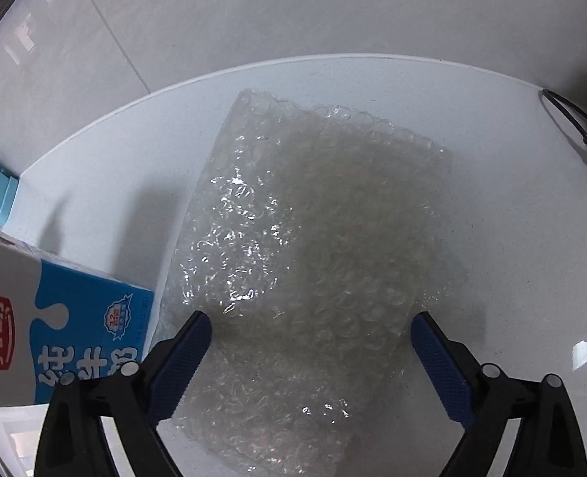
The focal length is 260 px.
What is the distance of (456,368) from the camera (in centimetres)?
6.4

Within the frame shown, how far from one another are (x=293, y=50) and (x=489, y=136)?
0.17 metres

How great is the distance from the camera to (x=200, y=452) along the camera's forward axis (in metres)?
0.10

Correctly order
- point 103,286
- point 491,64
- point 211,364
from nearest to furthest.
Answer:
point 103,286 < point 211,364 < point 491,64

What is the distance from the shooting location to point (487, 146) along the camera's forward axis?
0.13 m

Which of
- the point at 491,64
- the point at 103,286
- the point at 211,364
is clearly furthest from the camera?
the point at 491,64

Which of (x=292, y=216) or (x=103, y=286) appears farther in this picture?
(x=292, y=216)

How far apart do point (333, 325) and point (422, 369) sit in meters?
0.05

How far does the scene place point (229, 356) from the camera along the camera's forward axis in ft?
0.38

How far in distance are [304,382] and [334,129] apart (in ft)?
0.47

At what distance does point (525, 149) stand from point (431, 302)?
5.94 inches

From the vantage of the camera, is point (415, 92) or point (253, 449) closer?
point (253, 449)

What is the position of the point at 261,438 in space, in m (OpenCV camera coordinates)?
(-0.018, 0.100, 0.101)

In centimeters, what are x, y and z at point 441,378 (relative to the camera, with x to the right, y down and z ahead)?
(5.3, 5.1, 7.2)

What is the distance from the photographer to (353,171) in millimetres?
138

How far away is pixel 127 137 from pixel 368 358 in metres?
0.24

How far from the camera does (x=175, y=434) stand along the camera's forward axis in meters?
0.10

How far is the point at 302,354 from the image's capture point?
11.2 centimetres

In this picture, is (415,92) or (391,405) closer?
(391,405)

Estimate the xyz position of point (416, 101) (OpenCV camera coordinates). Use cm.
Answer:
(8.6, -9.9, 15.1)

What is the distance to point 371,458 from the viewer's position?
0.09 meters

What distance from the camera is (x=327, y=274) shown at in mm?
123

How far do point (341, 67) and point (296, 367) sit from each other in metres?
0.21
